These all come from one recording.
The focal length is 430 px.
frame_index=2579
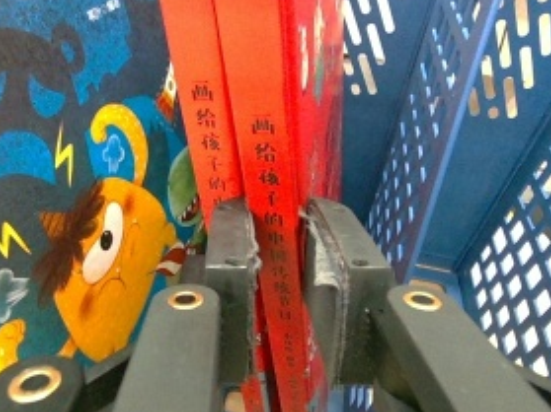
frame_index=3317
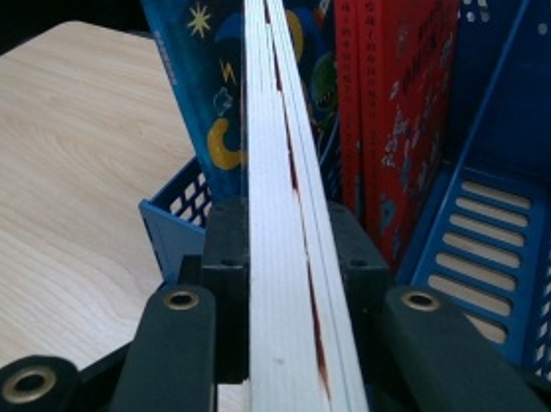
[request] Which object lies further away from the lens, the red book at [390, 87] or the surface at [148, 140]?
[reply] The surface at [148, 140]
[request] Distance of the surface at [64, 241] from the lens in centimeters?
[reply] 36.4cm
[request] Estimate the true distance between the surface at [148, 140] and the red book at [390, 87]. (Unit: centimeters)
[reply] 31.2cm
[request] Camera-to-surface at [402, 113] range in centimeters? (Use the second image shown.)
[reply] 24.8cm
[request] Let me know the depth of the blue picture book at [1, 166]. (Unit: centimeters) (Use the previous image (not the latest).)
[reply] 12.3cm
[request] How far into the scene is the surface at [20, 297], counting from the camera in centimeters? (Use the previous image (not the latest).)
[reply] 13.3cm
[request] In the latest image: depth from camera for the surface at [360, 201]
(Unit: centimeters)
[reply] 27.3cm
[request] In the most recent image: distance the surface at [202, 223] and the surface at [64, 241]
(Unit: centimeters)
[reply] 13.0cm
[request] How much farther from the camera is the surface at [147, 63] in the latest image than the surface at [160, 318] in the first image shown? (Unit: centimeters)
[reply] 51.4cm
